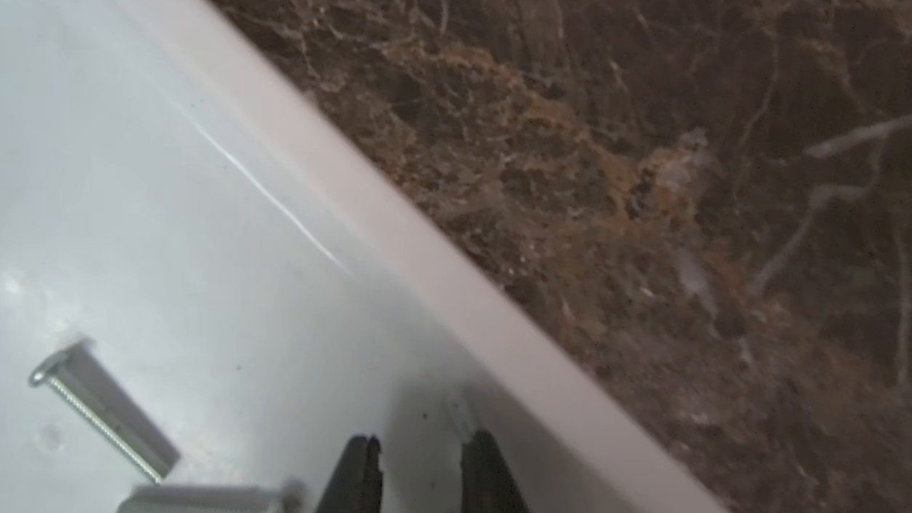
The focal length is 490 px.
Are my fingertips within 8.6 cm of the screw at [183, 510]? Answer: yep
